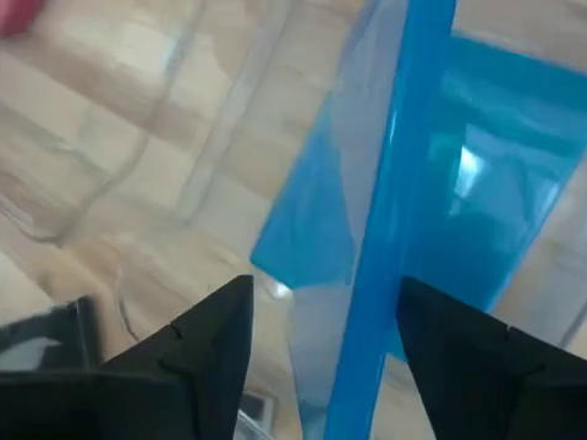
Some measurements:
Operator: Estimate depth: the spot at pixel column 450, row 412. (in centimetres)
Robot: 7.9
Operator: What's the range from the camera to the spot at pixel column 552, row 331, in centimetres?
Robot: 20.4
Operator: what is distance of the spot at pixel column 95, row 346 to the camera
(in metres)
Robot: 0.324
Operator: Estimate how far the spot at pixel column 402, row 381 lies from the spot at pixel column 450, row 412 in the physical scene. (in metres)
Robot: 0.162
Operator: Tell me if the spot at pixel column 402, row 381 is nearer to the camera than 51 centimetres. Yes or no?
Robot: yes
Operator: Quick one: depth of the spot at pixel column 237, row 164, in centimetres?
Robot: 28.1
